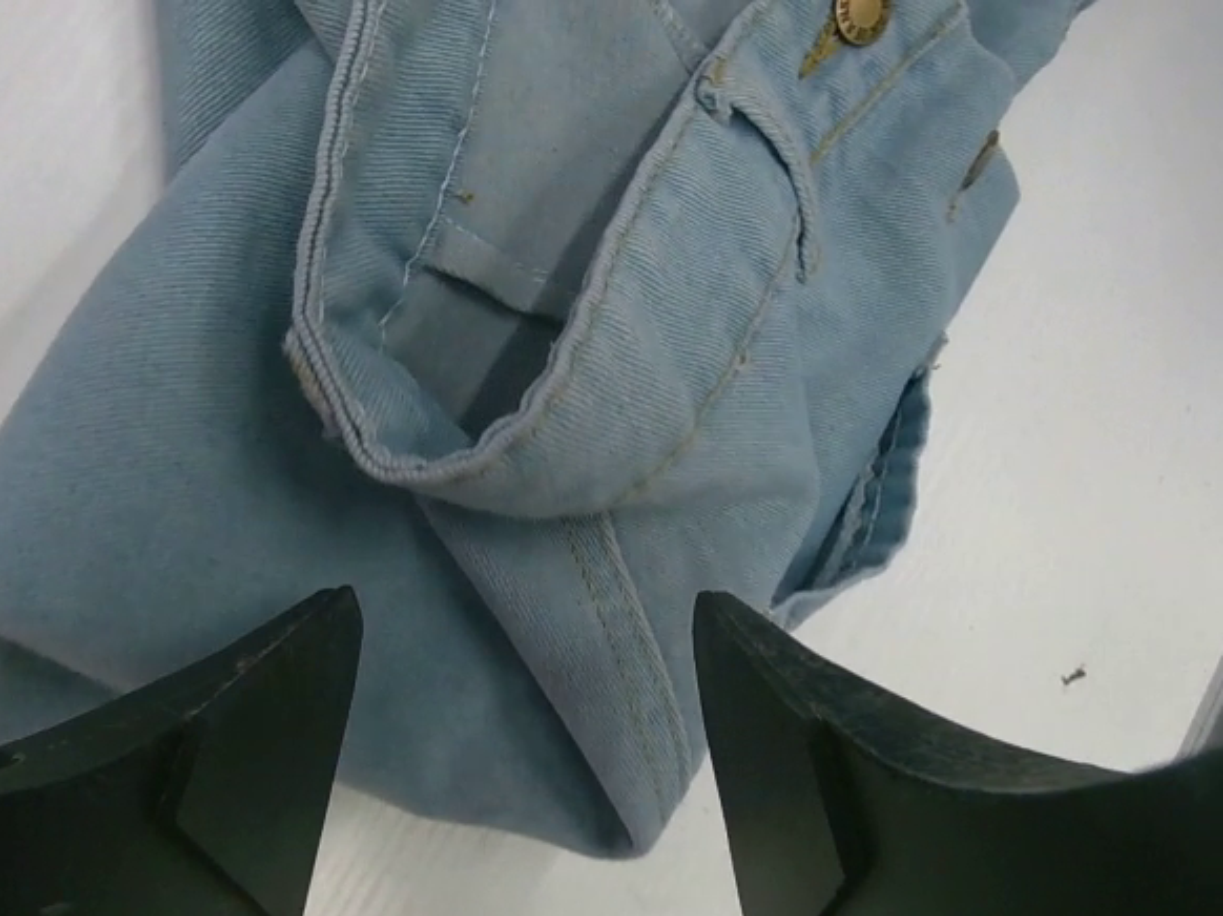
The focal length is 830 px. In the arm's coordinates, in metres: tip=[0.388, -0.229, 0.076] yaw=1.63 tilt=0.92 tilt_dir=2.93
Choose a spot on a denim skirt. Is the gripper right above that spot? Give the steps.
Denim skirt: at (572, 316)
Where the gripper would land: (491, 592)
Gap right in the image: about 0.003 m
Gap up in the image: about 0.049 m
Image right, in the arm's axes = (cos(yaw), sin(yaw)) = (cos(1.63), sin(1.63)) = (-0.059, 0.998)
Image up, in the arm's axes = (-sin(yaw), cos(yaw)) = (-0.998, -0.059)
Move = gap right * image right + gap up * image up = 0.003 * (-0.059, 0.998) + 0.049 * (-0.998, -0.059) = (-0.049, 0.000) m
Goal = tip + move = (0.388, -0.229) + (-0.049, 0.000) = (0.339, -0.229) m
Distance to move = sqrt((-0.049)^2 + 0.000^2) = 0.049 m
Lined up (within 0.02 m)? 0.049 >= 0.02, so no
